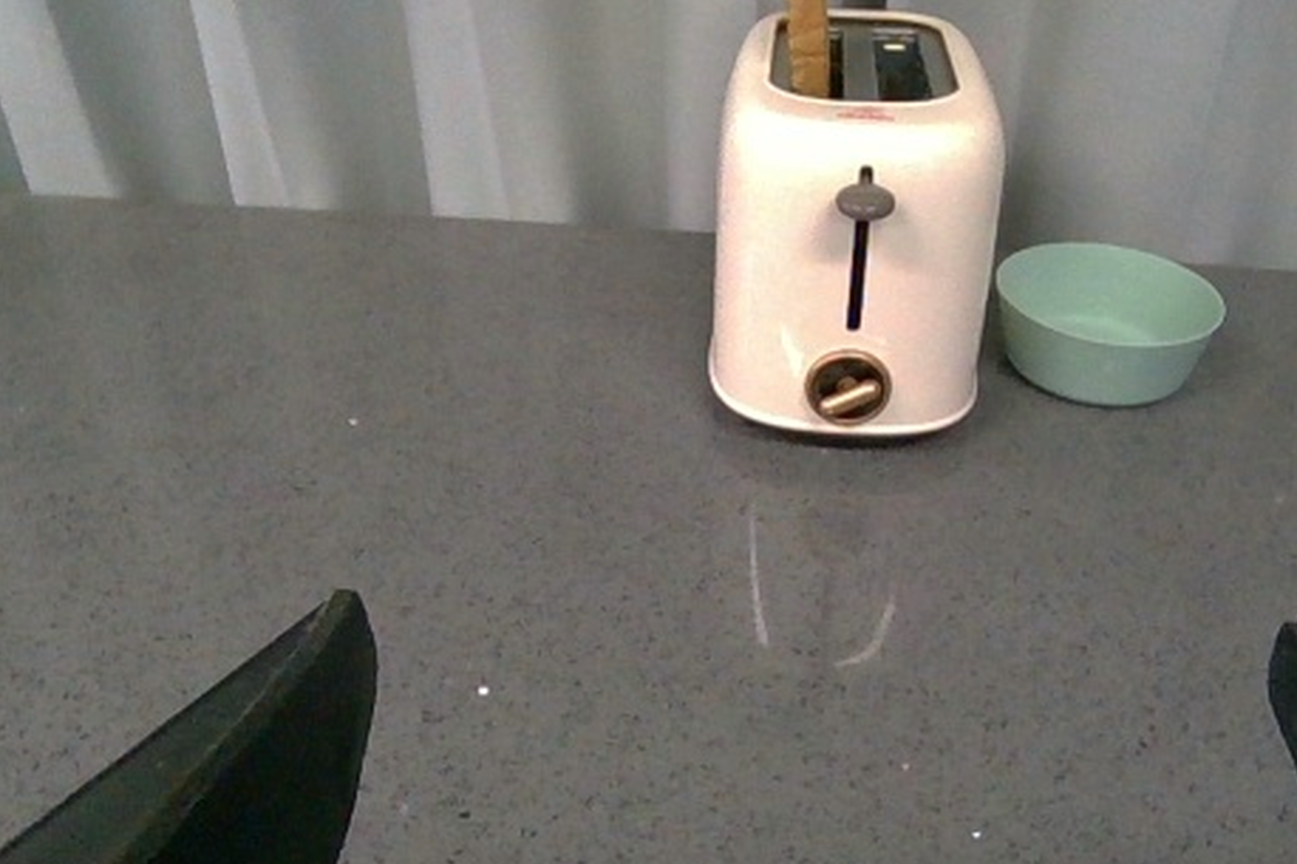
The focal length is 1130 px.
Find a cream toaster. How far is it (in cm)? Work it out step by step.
Position in the image: (856, 236)
Opposite edges: (717, 216), (994, 231)
Size in pixels = √((994 - 717)² + (231 - 216)²) = 277 px
True size ≈ 12.4 cm
Depth = focal length × true size / size in pixels = 1130 × 12.4 / 277 = 50.6 cm
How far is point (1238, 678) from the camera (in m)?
0.43
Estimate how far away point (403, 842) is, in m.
0.37
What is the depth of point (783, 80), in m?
0.54
